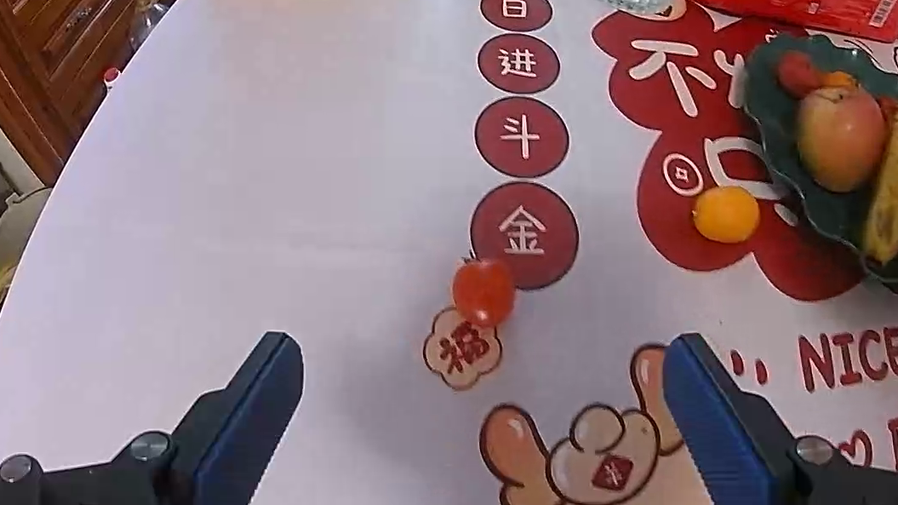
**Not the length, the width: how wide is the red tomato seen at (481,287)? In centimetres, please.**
About 2.7 cm, judging by the image.

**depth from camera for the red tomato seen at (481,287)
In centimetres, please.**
Approximately 22.2 cm.

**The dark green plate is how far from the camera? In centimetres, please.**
About 27.2 cm.

